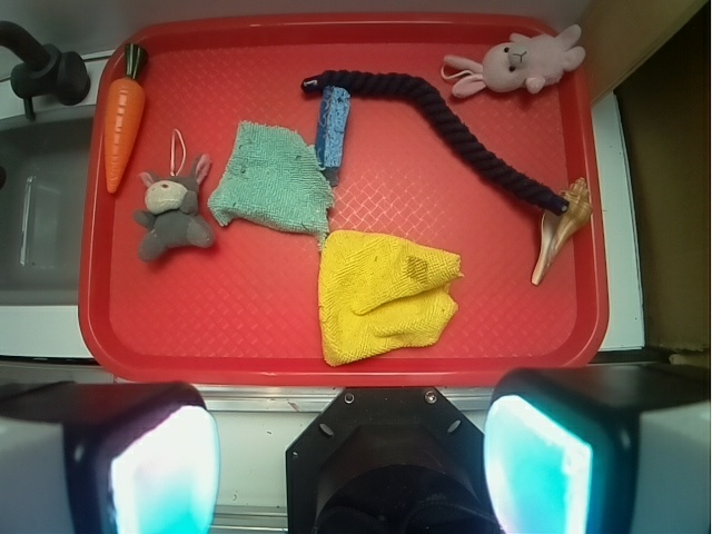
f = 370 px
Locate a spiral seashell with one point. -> 560,227
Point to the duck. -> no duck in this image
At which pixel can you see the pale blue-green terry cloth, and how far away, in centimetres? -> 273,178, 29.0cm
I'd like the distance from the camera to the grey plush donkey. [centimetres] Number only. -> 28.3
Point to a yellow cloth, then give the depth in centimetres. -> 378,295, 26.9cm
